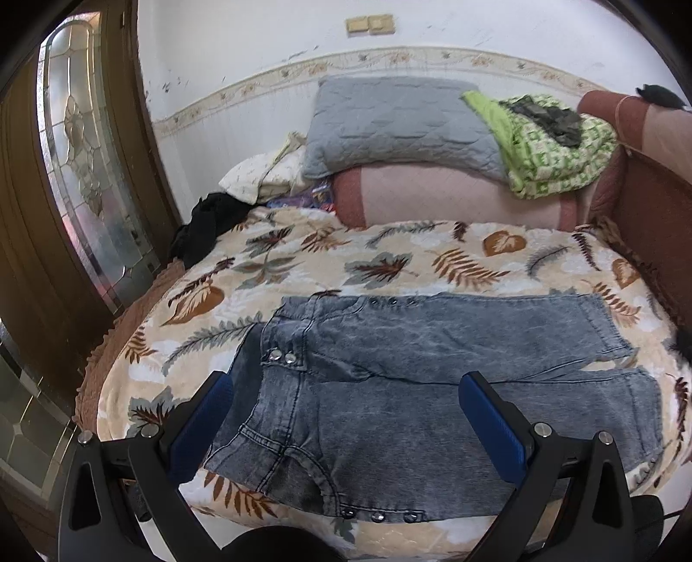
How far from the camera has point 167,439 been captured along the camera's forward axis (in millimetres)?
61

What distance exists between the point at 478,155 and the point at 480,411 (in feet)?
2.348

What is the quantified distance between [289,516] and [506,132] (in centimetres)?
89.0

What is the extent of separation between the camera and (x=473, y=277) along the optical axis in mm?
492

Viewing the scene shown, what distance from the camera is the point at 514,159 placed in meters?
0.518

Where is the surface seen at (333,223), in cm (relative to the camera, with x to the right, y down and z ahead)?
(-3.4, -21.9, 76.9)

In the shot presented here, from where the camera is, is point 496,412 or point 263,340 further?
point 263,340

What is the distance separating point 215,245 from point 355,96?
64.9 cm

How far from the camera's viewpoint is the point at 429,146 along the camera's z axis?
605mm

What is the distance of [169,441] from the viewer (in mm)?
60

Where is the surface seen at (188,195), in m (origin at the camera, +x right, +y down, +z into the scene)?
(-0.808, -0.526, 1.127)

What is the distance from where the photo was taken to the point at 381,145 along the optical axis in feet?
2.087

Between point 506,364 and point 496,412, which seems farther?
point 506,364

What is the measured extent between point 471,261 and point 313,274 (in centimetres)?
34.8

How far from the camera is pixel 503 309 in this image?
40.4 cm

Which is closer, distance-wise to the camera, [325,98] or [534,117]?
[534,117]

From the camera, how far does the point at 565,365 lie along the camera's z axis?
0.282 metres

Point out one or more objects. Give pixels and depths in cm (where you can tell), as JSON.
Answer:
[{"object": "leaf-print bedspread", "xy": [328, 255], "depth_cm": 63.2}, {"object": "green patterned quilt", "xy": [553, 146]}, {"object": "grey pillow", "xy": [398, 126], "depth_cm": 60.6}, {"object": "wooden glass-paned door", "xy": [82, 172]}]
